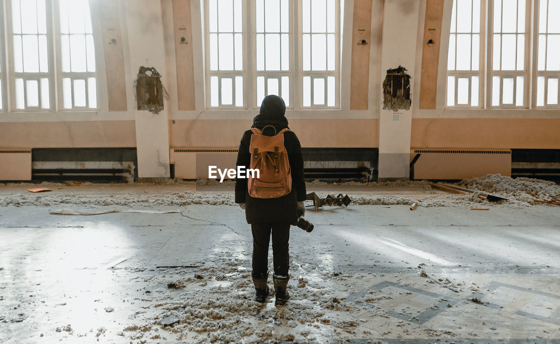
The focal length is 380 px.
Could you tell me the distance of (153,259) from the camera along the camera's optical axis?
11.8 feet

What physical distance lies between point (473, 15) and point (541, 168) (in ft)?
14.9

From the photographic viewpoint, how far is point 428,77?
10.1 m

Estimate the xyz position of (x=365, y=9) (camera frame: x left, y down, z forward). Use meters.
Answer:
(-2.18, -4.17, 9.73)

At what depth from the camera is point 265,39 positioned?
10.3 m

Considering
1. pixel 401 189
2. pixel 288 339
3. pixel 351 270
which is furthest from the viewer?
pixel 401 189

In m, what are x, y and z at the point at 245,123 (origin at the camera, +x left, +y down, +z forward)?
(0.93, -1.31, 10.24)

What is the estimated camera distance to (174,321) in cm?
233

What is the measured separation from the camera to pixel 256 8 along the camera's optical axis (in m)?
10.3

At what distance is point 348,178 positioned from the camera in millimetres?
10414

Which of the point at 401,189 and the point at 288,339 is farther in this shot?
the point at 401,189

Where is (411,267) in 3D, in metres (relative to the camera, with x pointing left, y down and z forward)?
(-1.17, 0.85, 3.35)

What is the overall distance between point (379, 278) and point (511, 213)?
405cm

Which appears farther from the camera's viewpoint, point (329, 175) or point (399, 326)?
point (329, 175)

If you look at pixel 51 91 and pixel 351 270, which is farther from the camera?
pixel 51 91

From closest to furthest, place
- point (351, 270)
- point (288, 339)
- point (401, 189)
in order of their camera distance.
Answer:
point (288, 339)
point (351, 270)
point (401, 189)

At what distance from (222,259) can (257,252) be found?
106 cm

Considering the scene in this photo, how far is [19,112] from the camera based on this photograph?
1026 centimetres

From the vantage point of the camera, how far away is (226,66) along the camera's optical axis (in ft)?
34.2

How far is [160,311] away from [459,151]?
31.4ft

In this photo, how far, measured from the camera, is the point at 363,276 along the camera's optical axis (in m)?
3.11

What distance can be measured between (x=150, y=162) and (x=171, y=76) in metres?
2.36

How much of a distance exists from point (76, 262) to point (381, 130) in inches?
323
